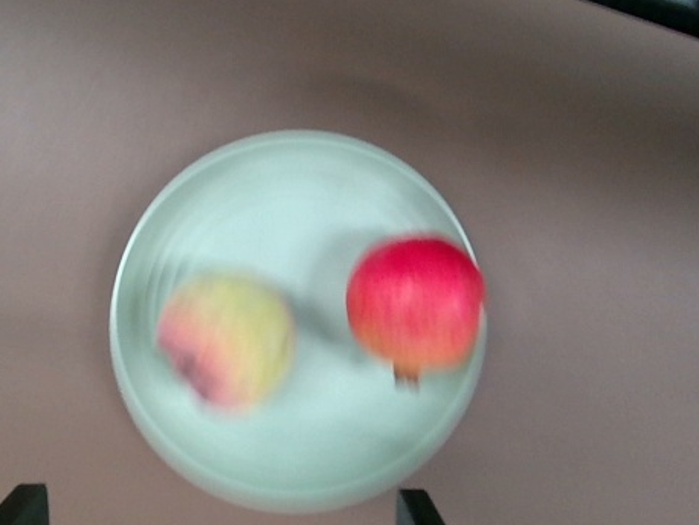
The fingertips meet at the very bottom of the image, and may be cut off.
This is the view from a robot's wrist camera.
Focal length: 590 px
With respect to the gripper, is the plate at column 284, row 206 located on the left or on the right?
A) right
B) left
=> A)
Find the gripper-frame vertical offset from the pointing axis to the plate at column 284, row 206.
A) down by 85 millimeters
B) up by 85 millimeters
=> B)
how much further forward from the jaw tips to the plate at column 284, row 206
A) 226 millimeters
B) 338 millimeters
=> A)
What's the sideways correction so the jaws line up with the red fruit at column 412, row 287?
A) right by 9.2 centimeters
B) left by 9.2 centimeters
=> A)
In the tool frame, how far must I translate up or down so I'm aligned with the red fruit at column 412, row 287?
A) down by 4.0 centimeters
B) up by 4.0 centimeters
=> B)
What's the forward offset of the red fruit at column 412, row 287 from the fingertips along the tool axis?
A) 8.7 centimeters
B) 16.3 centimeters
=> B)
